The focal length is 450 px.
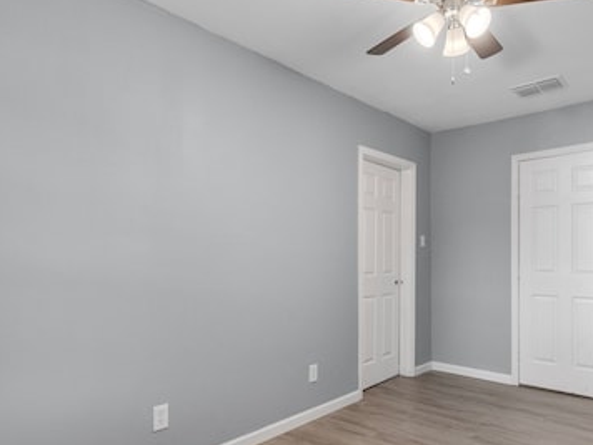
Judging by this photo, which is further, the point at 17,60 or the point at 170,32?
the point at 170,32

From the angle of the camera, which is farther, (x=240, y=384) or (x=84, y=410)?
(x=240, y=384)

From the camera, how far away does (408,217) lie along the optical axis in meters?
4.48

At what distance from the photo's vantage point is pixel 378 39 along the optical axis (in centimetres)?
284

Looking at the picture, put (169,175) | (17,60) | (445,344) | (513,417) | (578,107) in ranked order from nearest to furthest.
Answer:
(17,60) < (169,175) < (513,417) < (578,107) < (445,344)

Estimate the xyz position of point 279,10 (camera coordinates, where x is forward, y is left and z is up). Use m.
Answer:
(2.59, 0.08, 1.16)

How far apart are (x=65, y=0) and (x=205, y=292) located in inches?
62.7

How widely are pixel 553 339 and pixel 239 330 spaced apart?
287cm

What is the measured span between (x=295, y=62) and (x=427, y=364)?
3.25 metres

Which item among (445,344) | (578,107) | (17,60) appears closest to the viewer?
(17,60)

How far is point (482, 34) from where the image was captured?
2077mm

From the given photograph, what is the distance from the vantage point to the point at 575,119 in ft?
12.4

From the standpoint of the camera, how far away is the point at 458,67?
318cm

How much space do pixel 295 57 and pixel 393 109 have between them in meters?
1.33

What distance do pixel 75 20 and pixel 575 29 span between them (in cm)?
269

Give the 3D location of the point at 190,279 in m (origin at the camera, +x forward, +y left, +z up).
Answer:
(2.66, 0.59, -0.34)

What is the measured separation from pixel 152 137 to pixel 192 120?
284 millimetres

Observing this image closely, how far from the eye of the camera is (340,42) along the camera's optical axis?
2911 millimetres

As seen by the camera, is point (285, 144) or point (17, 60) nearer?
point (17, 60)

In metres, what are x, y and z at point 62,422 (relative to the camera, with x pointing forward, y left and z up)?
(2.13, 1.05, -0.92)

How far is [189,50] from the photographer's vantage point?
9.01ft

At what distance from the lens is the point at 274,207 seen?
10.4ft

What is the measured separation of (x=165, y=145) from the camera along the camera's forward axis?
2608 millimetres
